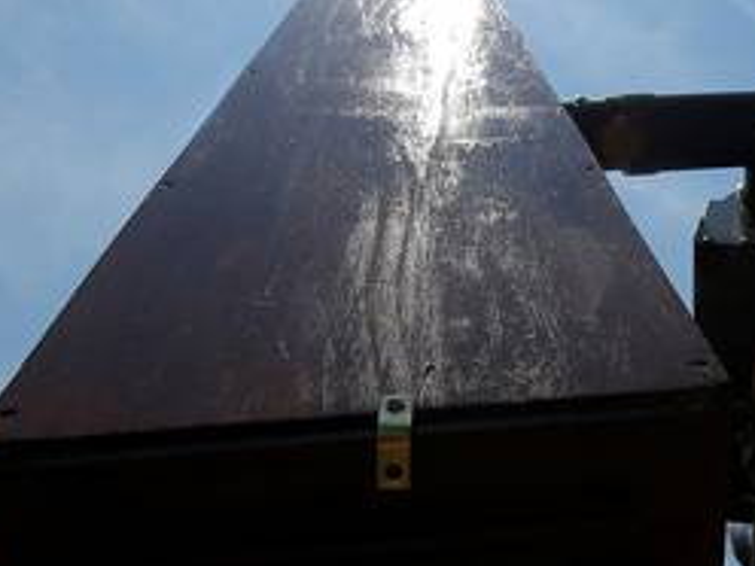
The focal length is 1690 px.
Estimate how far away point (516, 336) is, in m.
0.78
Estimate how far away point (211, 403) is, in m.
0.73
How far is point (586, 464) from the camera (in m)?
0.74
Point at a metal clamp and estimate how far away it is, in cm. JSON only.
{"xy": [394, 445], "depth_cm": 71.9}
